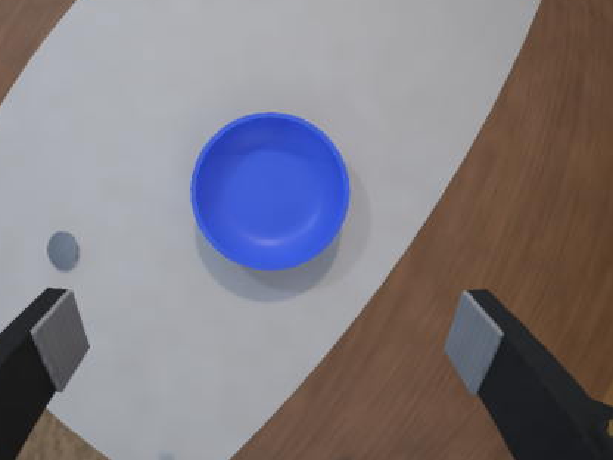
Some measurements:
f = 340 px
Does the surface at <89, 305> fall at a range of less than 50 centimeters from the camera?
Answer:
yes
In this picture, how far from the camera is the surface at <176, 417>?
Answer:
19.3 centimeters
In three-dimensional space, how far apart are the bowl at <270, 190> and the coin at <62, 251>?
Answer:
14.1 centimeters
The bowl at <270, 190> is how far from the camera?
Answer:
19.2 centimeters
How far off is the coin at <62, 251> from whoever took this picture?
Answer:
18.0 centimeters
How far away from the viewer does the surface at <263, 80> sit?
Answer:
19.4 centimeters
